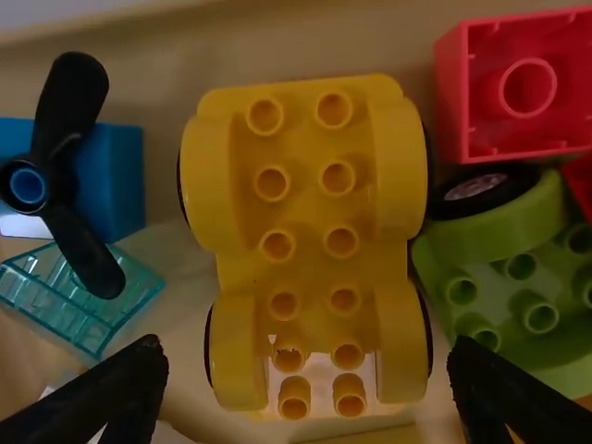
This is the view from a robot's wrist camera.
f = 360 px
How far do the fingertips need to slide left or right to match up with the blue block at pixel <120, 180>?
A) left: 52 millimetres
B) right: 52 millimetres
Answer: A) left: 52 millimetres
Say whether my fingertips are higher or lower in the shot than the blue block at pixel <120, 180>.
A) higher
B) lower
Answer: B) lower
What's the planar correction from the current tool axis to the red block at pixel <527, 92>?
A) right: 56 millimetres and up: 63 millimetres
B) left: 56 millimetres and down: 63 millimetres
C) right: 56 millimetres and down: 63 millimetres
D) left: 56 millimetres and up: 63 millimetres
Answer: A) right: 56 millimetres and up: 63 millimetres
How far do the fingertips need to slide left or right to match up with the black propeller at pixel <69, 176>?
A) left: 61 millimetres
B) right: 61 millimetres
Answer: A) left: 61 millimetres
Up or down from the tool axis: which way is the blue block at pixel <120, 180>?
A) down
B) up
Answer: B) up
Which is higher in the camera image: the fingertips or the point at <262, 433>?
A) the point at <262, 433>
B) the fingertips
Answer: B) the fingertips
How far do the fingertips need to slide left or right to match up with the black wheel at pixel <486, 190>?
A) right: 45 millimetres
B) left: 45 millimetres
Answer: A) right: 45 millimetres
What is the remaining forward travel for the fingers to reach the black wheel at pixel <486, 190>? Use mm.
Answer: 15 millimetres.
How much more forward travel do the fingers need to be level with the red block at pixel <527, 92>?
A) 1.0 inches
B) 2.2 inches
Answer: A) 1.0 inches
